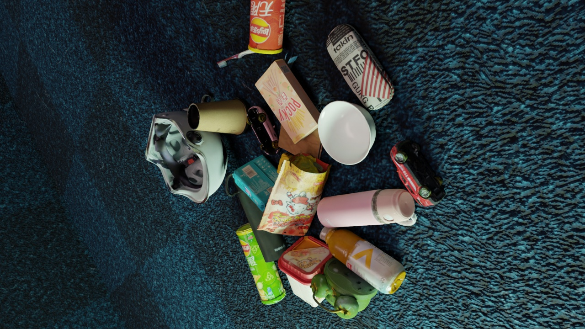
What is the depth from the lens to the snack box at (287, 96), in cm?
86.1
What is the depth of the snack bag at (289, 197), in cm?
91.6
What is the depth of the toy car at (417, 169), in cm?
71.2
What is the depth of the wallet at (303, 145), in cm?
90.6
